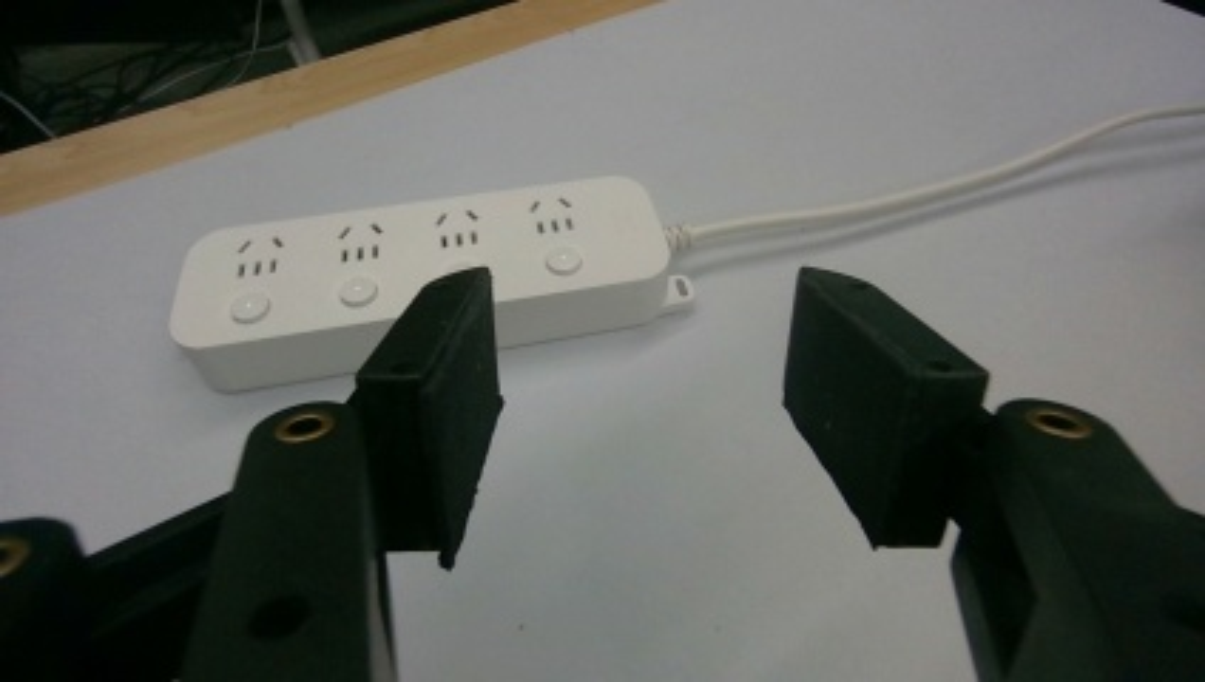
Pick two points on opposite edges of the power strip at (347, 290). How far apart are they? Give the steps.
Actual span ≈ 20.0 cm
Edge pixels: (172, 319), (663, 239)
Span in pixels = √((663 - 172)² + (319 - 239)²) = 497 px
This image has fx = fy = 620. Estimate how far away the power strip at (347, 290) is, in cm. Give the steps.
Depth = focal length · actual span / span in pixels = 620 · 20.0 / 497 = 24.9 cm
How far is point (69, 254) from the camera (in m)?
0.307
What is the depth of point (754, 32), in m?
0.449
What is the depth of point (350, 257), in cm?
26.1
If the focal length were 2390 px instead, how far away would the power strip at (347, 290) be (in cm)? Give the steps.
Depth = focal length · actual span / span in pixels = 2390 · 20.0 / 497 = 96.2 cm
